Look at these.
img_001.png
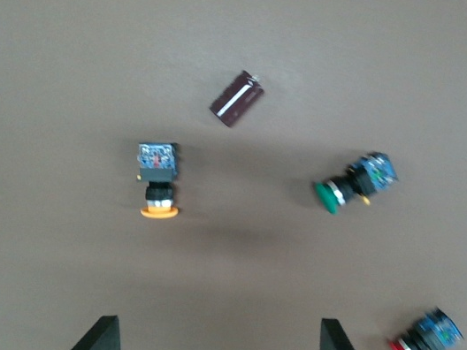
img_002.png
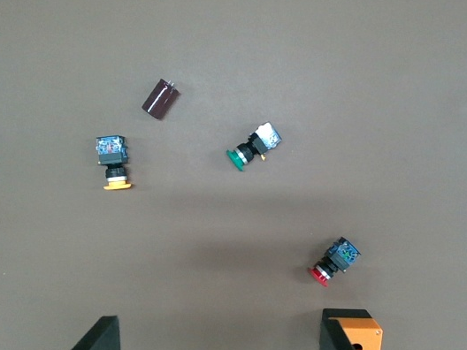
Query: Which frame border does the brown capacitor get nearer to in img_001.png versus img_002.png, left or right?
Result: right
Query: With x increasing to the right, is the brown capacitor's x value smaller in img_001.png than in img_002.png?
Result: no
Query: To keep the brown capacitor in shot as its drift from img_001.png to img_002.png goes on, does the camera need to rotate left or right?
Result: left
